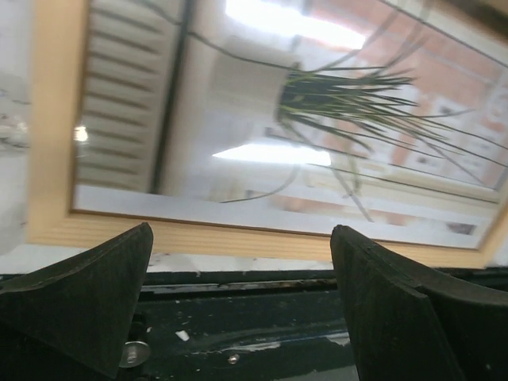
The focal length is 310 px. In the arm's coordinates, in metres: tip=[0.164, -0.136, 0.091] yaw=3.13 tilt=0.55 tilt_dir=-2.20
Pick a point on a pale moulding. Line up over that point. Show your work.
Pale moulding: pixel (198, 235)
Where the gripper would land: (207, 175)
Gap right in the picture ~ -0.010 m
Gap up in the picture ~ -0.048 m
Picture right, in the arm's axes = (cos(yaw), sin(yaw)) = (cos(3.13), sin(3.13)) = (-1.000, 0.012)
Picture up, in the arm's axes = (-sin(yaw), cos(yaw)) = (-0.012, -1.000)
Move = gap right * picture right + gap up * picture up = -0.010 * (-1.000, 0.012) + (-0.048) * (-0.012, -1.000) = (0.011, 0.048) m
Goal = tip + move = (0.164, -0.136) + (0.011, 0.048) = (0.175, -0.088) m
Distance to move = sqrt(0.011**2 + 0.048**2) = 0.049 m
Already lined up (within 0.02 m)? 0.049 >= 0.02, so no
